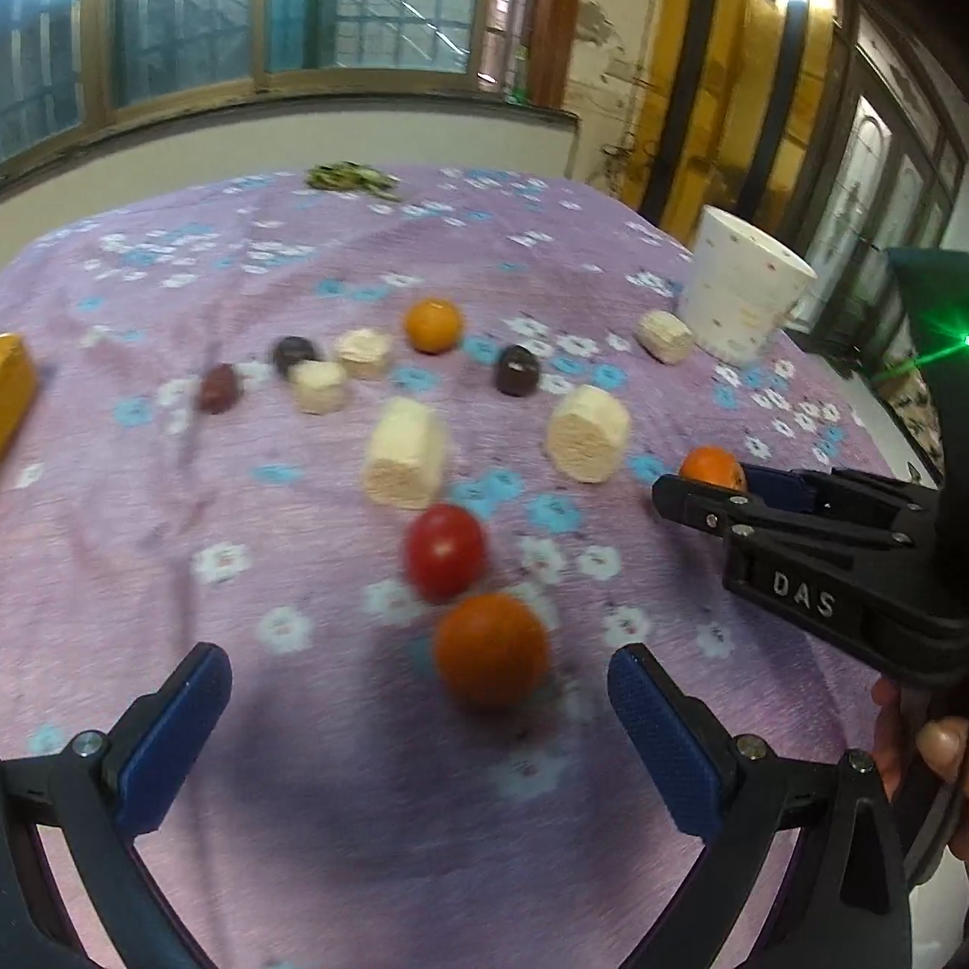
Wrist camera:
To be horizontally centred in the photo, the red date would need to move right.
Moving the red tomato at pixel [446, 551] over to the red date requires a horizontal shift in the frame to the left.
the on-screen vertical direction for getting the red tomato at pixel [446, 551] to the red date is up
